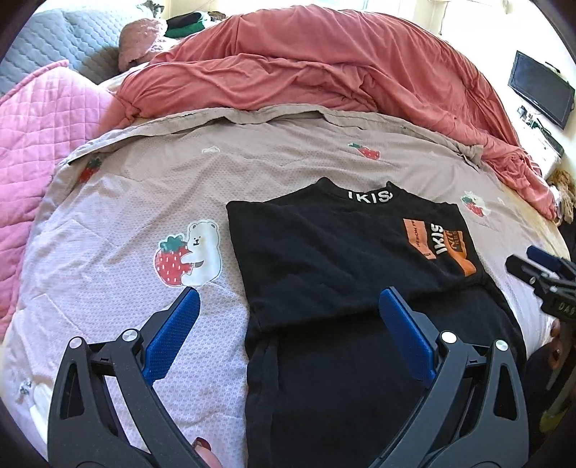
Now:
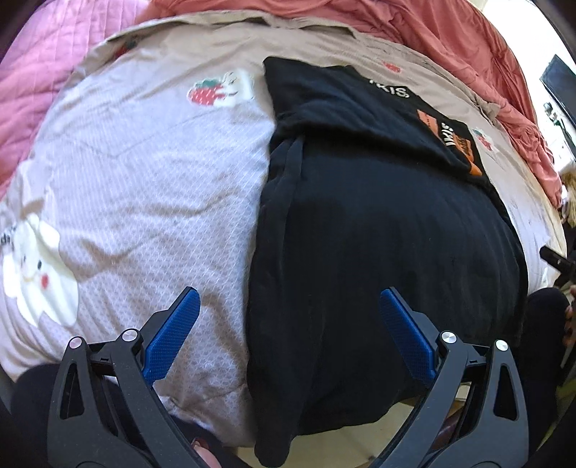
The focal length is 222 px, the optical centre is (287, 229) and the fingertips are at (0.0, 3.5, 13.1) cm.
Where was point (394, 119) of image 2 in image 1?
[377, 264]
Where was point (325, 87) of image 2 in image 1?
[296, 249]
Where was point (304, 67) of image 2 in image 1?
[270, 216]
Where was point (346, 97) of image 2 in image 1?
[321, 257]
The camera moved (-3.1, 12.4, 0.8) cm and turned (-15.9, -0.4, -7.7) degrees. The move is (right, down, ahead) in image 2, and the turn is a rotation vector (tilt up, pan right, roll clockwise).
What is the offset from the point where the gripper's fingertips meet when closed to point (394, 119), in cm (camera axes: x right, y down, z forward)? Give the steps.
In image 1: (377, 264)
Lens distortion: too large to triangulate
Depth by eye ~ 22.7 cm
Right of the camera ~ 13.2 cm
Down from the camera ~ -13.7 cm
Offset = (right, down, depth) - fingertips = (13.2, -13.7, 22.7) - (0.0, 3.5, 13.1) = (13.2, -17.2, 9.6) cm
Between the fingers? no
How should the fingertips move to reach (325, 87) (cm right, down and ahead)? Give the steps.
In image 1: (296, 249)
Lens distortion: too large to triangulate
Depth by eye ~ 21.6 cm
Right of the camera ~ 4.4 cm
Down from the camera ~ -16.5 cm
Offset = (right, down, depth) - fingertips = (4.4, -16.5, 21.6) - (0.0, 3.5, 13.1) = (4.4, -20.0, 8.5) cm
Between the fingers? no
